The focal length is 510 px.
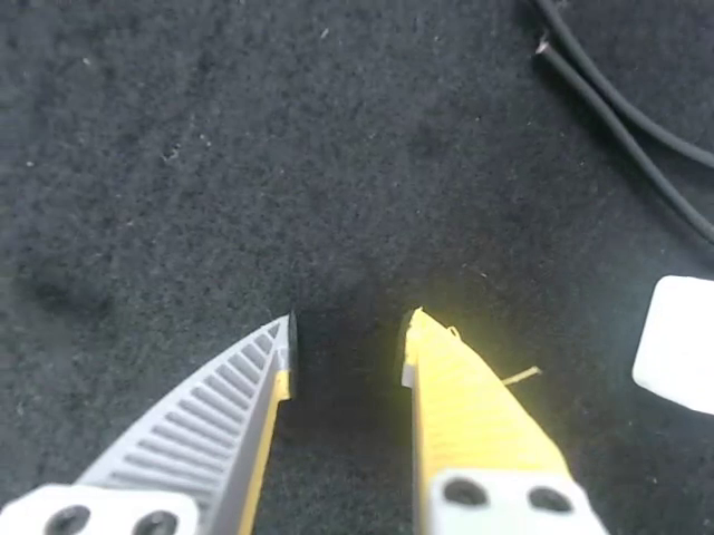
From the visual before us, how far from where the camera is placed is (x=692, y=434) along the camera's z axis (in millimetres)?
129

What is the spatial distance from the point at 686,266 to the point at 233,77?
11.1 cm

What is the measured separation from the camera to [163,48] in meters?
0.100

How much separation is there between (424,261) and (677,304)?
62 mm

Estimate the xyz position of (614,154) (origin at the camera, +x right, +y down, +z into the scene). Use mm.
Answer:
(60, -23, 113)

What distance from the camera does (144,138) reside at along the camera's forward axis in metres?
0.103

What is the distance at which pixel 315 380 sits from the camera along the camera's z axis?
0.117 metres

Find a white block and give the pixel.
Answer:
(681, 347)

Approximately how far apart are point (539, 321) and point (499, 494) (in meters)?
0.059

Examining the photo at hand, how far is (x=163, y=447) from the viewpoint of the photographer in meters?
0.075

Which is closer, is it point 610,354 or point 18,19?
point 18,19

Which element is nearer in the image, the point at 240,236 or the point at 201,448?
the point at 201,448

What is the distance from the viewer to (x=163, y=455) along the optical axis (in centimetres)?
7.4

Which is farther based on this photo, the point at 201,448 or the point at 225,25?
the point at 225,25

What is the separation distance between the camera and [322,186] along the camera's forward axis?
108 millimetres

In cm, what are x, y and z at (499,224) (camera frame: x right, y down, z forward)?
(3.5, -0.8, 11.3)

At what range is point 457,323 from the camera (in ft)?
0.384

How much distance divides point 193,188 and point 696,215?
11.2cm
